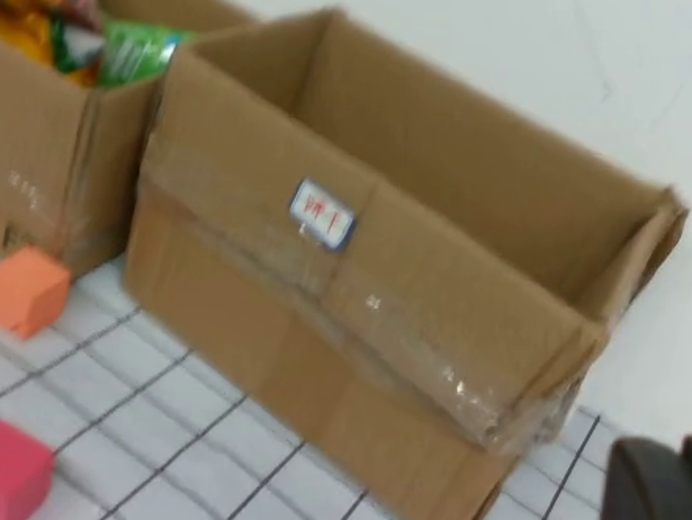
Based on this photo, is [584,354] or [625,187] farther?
[625,187]

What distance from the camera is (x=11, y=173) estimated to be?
1.873ft

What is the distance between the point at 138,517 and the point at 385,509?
14.9 cm

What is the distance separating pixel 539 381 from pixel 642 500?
37.7 cm

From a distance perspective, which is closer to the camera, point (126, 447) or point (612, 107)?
point (126, 447)

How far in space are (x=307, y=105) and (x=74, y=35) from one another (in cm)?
17.4

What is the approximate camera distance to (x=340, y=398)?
21.78 inches

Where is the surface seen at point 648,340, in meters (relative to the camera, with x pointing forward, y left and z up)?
(0.687, -0.213, -0.057)

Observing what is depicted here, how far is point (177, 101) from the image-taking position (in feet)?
1.756

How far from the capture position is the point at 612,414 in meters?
0.723

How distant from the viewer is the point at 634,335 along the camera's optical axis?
2.264ft

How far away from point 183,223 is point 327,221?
0.112 m

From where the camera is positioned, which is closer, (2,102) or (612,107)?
(2,102)

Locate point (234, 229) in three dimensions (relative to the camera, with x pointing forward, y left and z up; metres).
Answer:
(0.542, 0.064, 0.018)

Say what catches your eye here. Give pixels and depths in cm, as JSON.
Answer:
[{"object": "taped box", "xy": [393, 326], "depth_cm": 49.9}]

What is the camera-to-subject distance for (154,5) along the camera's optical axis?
0.728m

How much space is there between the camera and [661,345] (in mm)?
684

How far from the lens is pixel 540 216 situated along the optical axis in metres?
0.635
